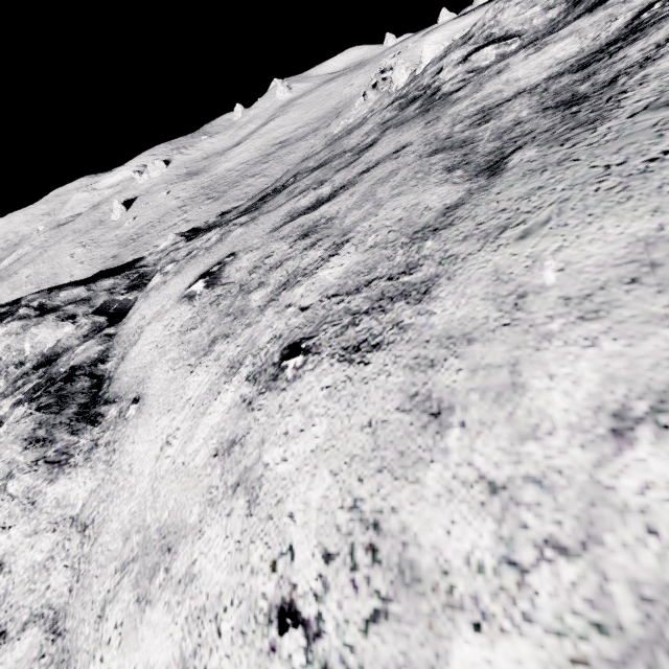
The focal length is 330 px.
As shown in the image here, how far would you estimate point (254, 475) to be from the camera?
6.00 feet

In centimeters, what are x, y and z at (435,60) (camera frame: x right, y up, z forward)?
(214, 582, 710)

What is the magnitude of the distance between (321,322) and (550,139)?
1.87 metres

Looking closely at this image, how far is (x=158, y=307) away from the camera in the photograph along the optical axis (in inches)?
178

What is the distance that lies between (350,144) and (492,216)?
540 centimetres

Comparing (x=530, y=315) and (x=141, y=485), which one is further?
(x=141, y=485)

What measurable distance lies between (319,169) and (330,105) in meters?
52.9

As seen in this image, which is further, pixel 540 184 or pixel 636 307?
pixel 540 184

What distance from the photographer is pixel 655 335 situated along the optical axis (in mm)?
1119

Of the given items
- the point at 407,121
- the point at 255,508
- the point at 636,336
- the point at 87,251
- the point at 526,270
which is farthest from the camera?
the point at 87,251

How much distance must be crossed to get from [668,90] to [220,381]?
3.26 m

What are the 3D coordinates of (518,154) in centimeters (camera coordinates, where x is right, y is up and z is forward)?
(123, 120, 222)

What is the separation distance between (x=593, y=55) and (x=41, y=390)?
721cm

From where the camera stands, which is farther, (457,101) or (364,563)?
(457,101)

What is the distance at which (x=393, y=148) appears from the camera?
4.13m

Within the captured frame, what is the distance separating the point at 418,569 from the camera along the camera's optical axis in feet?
3.79

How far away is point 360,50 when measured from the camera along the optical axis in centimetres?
7944

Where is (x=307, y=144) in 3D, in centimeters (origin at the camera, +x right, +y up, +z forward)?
(-306, 2177, 3838)

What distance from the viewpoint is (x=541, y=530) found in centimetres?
103

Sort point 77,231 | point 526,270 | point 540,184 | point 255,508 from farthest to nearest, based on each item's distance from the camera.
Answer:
1. point 77,231
2. point 540,184
3. point 255,508
4. point 526,270

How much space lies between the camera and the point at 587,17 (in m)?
3.86

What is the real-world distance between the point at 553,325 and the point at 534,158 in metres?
1.34

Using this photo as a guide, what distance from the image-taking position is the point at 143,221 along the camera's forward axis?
50125mm
